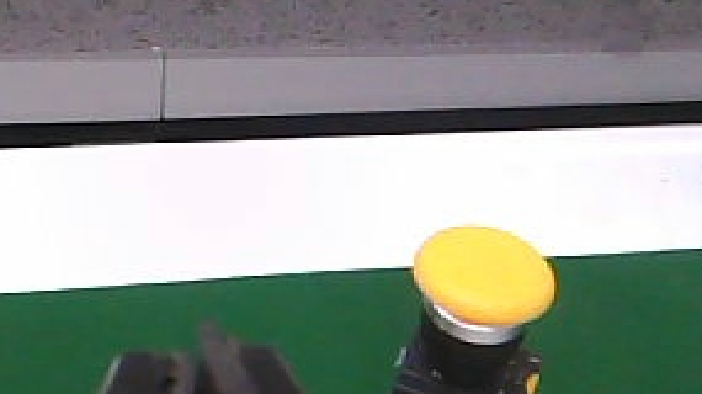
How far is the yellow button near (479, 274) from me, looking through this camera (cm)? 33.0
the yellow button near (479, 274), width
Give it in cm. 3.7
